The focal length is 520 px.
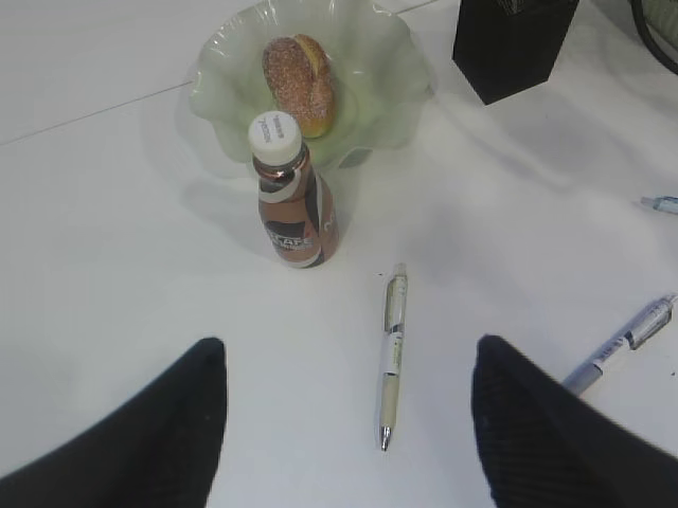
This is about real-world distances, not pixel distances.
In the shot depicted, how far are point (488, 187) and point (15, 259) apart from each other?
1.434ft

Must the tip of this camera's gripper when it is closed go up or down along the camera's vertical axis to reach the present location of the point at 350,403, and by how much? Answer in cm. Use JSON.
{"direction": "down", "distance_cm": 9.7}

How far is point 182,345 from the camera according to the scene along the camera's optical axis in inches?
17.01

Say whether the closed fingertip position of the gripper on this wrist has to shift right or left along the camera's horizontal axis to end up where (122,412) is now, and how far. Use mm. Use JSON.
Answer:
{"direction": "left", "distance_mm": 38}

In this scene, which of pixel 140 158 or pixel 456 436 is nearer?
pixel 456 436

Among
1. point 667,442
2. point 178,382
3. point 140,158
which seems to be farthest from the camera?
point 140,158

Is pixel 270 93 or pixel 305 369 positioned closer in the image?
pixel 305 369

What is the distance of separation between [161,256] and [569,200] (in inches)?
14.47

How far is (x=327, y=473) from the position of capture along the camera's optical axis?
0.382 meters

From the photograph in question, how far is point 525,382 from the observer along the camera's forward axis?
9.5 centimetres

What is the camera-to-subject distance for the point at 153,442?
0.260 ft

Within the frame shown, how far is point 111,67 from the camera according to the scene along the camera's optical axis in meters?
0.576

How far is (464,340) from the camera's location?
418mm

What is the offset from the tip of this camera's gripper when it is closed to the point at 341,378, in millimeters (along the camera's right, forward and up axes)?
(-1, 290, -80)

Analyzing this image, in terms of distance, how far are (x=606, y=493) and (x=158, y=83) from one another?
1.906 ft

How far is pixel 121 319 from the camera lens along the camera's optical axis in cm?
44.6

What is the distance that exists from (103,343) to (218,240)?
0.417ft

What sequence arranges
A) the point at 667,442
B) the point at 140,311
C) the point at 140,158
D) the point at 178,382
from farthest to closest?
the point at 140,158 → the point at 140,311 → the point at 667,442 → the point at 178,382

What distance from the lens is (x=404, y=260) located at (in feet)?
1.482

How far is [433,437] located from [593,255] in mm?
203

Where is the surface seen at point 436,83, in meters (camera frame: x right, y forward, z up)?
(0.100, 0.535, 0.158)

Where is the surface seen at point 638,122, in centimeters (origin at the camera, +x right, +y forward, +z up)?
(28.2, 49.7, 10.9)

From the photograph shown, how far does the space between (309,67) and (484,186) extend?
0.636ft

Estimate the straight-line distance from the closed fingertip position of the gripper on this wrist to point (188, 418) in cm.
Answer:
3.9

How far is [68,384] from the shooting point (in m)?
0.425

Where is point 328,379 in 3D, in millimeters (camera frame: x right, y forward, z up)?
(-9, 411, -112)

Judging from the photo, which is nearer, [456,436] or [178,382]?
[178,382]
